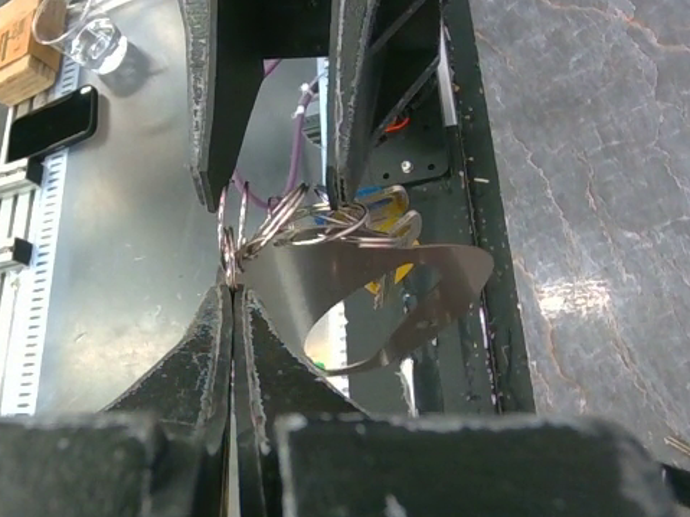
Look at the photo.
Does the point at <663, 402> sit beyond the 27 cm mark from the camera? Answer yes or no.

yes

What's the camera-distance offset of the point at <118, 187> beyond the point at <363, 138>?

around 53.4 cm

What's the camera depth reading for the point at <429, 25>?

around 19.0 cm

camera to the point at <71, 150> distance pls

around 73.4 cm

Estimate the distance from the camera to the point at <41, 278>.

around 68.5 cm

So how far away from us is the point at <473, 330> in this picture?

around 51.4 cm

